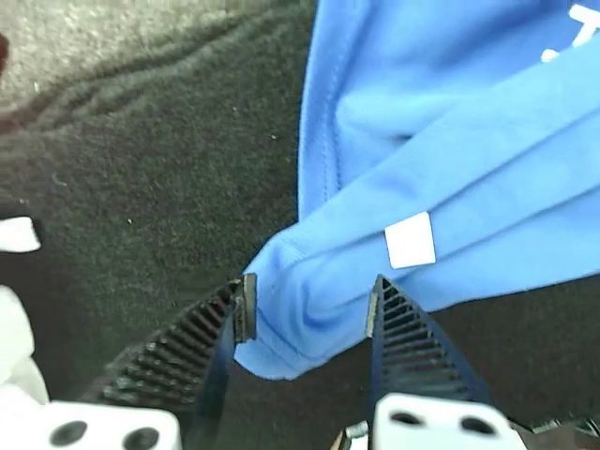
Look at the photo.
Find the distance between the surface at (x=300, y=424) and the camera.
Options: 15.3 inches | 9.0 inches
9.0 inches
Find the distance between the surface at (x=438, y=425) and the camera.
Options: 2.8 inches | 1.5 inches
2.8 inches
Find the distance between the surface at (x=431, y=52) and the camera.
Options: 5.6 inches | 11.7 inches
5.6 inches
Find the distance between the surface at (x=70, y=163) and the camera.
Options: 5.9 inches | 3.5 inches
5.9 inches
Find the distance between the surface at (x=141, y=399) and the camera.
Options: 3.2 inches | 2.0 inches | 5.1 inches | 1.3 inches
3.2 inches
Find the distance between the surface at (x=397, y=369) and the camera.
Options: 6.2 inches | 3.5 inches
3.5 inches
